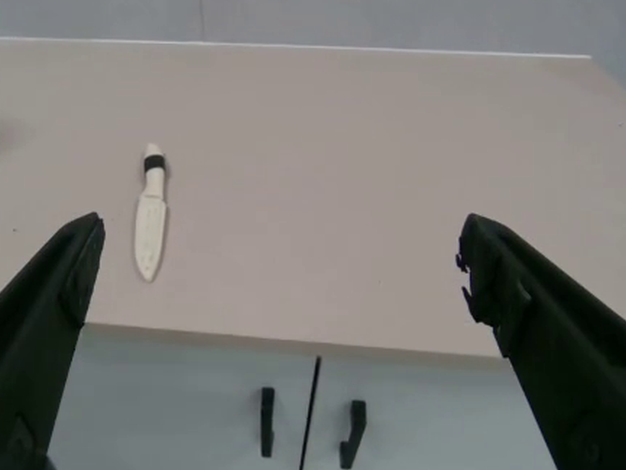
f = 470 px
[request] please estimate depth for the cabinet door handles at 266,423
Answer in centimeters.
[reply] I'd say 43.6 centimeters.
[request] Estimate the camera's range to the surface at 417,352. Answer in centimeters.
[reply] Its depth is about 34.4 centimeters.
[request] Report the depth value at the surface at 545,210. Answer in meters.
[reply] Approximately 0.476 meters.
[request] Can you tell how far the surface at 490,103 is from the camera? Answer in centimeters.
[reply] Approximately 64.4 centimeters.
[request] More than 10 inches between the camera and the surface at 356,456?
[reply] yes
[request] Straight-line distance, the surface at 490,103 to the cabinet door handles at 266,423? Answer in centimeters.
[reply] Around 48.9 centimeters, point to point.
